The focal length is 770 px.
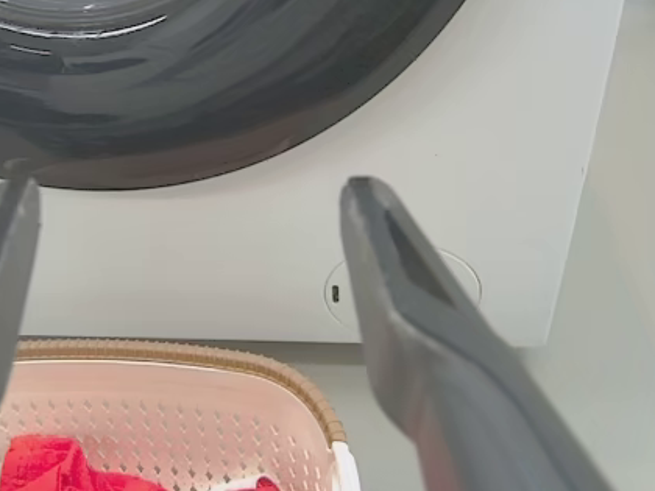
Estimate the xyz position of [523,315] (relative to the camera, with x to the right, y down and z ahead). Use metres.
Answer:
(0.134, 0.047, 0.563)

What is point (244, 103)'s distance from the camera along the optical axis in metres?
0.424

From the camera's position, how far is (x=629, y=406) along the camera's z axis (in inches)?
22.30

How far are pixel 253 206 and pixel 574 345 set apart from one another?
27.3 cm

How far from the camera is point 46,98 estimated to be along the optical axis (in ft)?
1.415

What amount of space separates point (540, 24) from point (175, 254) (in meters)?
0.272

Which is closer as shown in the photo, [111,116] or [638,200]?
[111,116]

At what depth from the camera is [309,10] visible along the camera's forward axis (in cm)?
39.9

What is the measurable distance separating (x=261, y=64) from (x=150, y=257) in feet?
0.588

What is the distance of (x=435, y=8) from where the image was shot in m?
0.393

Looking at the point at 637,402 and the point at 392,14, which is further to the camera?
the point at 637,402

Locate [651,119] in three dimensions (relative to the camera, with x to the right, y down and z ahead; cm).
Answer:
(33.3, -13.4, 84.0)

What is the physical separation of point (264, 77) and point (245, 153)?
4.9 centimetres

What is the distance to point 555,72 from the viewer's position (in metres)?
0.442

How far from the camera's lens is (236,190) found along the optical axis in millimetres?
494

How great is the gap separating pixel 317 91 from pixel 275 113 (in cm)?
2.7

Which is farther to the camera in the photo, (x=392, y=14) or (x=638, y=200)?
(x=638, y=200)

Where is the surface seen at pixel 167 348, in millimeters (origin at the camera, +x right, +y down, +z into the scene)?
(-102, 65, 488)

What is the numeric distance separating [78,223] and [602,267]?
0.428 metres

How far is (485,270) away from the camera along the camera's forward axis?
0.535 metres

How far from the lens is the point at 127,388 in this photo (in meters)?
0.495
